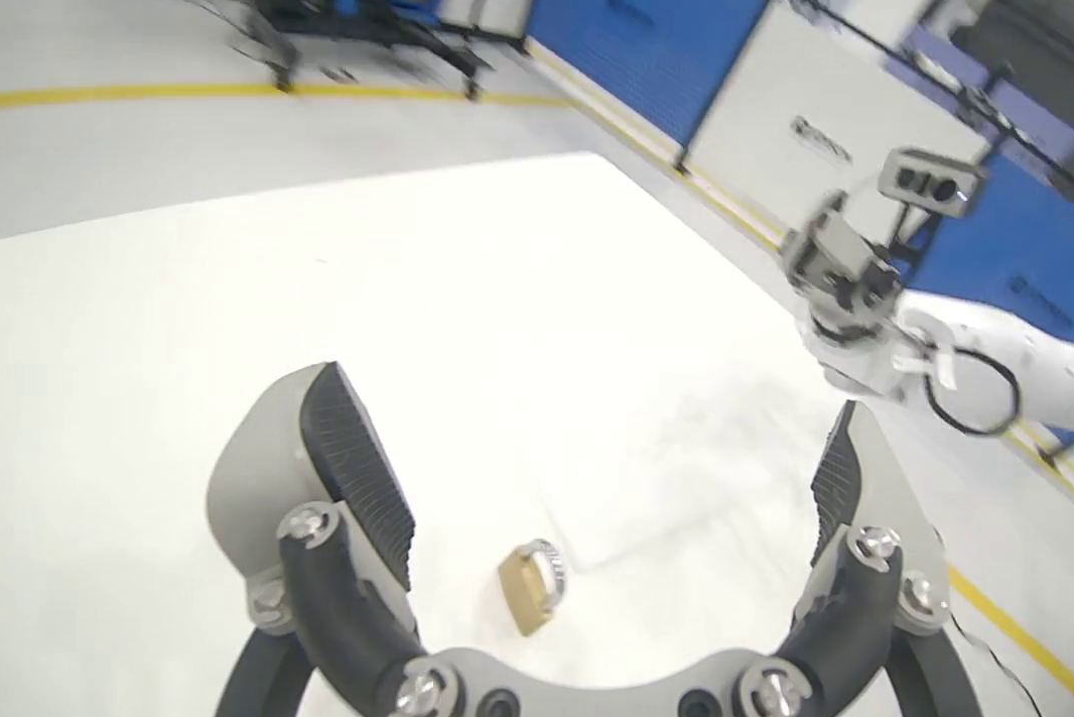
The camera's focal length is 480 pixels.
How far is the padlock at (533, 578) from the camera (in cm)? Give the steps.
Actual size ≈ 4.5 cm
Edges: (522, 545), (547, 621)
Size in the image = √((547 − 522)² + (621 − 545)²) = 80 px
Depth = focal length × actual size ÷ size in the image = 480 × 4.5 ÷ 80 = 27.0 cm
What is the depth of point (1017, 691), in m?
1.446
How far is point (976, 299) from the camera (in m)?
2.654
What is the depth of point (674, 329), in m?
0.576
